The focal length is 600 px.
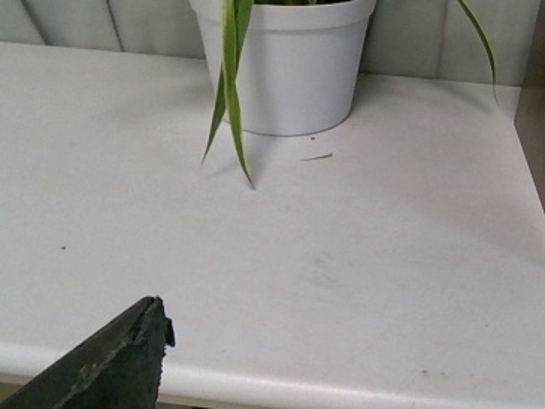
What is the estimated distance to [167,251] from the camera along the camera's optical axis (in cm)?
43.6

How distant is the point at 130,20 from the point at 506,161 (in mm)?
473

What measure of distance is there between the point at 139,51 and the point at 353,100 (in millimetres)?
285

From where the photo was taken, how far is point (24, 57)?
0.752 metres

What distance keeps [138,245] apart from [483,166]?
309mm

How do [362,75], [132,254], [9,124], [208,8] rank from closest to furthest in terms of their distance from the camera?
[132,254] → [208,8] → [9,124] → [362,75]

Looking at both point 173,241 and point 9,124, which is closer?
point 173,241

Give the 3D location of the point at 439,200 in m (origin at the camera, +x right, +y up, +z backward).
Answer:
(0.139, 0.003, -0.484)

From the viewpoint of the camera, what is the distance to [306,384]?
0.332 meters

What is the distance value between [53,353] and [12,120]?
32.8 cm

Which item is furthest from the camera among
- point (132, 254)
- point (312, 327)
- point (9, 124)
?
point (9, 124)

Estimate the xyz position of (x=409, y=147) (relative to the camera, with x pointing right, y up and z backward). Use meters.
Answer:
(0.132, 0.055, -0.561)

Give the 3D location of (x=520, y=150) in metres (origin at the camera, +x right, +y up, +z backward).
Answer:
(0.241, 0.053, -0.555)

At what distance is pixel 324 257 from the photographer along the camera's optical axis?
16.75 inches

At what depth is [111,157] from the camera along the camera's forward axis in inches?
21.60

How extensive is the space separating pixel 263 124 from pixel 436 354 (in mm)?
296

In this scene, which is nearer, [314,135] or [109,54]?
[314,135]

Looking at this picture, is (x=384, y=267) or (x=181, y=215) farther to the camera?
(x=181, y=215)

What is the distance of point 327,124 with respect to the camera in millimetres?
583

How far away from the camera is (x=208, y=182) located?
20.09 inches

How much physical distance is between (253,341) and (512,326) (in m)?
0.163

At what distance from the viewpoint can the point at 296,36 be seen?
504 mm

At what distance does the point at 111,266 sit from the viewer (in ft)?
1.394
